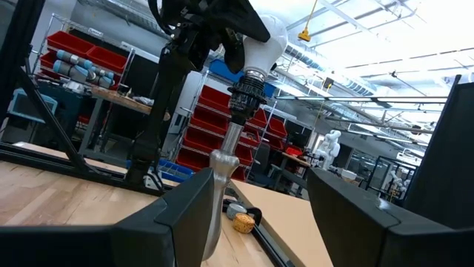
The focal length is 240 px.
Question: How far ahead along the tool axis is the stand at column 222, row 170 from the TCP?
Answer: Roughly 16.8 centimeters ahead of the tips.

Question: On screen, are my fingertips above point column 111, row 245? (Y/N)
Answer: Y.

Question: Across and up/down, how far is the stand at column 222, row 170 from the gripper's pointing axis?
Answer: The gripper should go 3.1 centimeters to the left and 9.1 centimeters down.

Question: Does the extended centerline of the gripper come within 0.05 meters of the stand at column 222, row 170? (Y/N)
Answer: N.

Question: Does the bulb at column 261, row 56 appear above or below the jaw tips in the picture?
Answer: In the picture, the bulb at column 261, row 56 is above the jaw tips.

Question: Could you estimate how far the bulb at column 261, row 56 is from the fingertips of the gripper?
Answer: Something like 22.5 centimeters.

